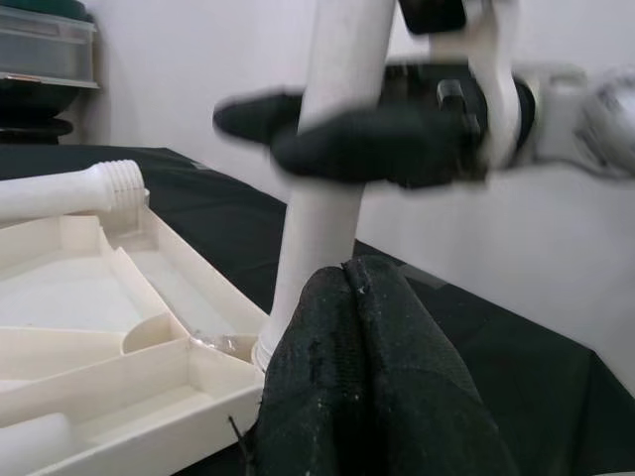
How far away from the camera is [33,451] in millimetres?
153

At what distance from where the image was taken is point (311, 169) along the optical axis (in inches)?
5.49

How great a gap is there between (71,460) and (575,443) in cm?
30.7

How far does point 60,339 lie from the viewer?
9.07 inches

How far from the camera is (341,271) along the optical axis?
0.291 ft

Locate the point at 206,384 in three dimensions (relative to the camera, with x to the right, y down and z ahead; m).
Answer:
(-0.069, 0.091, 0.239)

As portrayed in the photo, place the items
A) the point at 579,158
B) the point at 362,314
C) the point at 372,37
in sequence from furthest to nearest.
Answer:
the point at 579,158 > the point at 372,37 > the point at 362,314

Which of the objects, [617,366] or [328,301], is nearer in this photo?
[328,301]

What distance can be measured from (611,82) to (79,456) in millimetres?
287

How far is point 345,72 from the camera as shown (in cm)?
17.2

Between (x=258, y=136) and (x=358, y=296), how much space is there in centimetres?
13.0

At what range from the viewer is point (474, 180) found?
0.20 m

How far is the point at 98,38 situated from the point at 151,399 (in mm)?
1054

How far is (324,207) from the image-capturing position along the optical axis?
196 millimetres

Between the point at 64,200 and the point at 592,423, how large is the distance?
18.88 inches

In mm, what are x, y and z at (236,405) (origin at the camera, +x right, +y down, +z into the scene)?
(-44, 88, 204)

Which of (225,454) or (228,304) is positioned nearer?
(225,454)

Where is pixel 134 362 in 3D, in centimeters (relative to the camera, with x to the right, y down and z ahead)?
(-10.3, 7.1, 21.8)

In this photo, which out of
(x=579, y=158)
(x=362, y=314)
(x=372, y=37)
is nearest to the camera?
(x=362, y=314)

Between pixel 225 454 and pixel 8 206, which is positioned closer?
pixel 225 454

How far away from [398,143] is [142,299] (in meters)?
0.24

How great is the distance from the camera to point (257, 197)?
664mm

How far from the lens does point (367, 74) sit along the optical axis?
0.17 metres
